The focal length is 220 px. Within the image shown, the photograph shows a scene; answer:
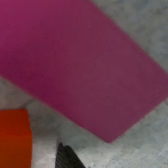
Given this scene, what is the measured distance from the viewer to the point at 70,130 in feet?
0.336

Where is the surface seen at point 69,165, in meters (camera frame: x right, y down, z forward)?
(-0.006, 0.027, 0.090)

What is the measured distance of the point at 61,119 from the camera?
97 millimetres

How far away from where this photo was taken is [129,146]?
121 mm

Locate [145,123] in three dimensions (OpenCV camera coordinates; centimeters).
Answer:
(2.4, 1.5, 11.6)

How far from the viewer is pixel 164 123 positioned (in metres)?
0.120

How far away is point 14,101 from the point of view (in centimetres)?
8.3

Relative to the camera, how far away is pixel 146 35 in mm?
89

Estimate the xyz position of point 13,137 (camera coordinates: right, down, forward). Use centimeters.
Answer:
(-2.4, 1.7, 7.6)

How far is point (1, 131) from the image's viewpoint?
76mm

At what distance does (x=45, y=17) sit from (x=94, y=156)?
7.8 cm

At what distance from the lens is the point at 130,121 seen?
0.290 feet

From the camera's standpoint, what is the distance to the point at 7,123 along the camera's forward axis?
0.079m
